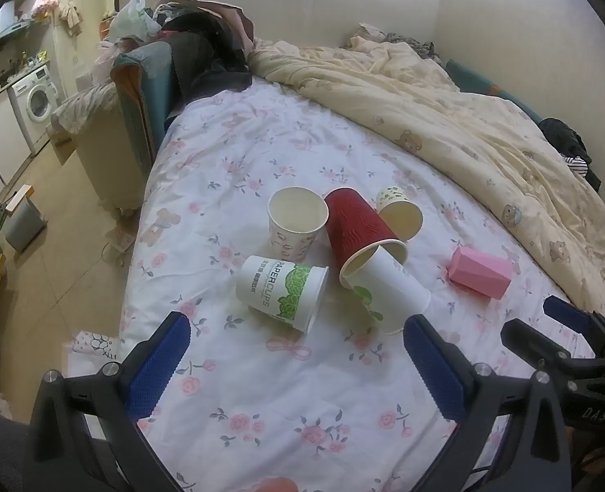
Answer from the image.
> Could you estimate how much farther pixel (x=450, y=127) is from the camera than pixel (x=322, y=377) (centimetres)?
30.1 cm
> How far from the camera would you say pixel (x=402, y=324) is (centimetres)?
23.5 cm
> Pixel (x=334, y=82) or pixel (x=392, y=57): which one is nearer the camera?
Pixel (x=334, y=82)
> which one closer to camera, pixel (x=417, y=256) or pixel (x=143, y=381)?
Pixel (x=143, y=381)
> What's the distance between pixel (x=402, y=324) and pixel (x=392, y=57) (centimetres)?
130.6 cm
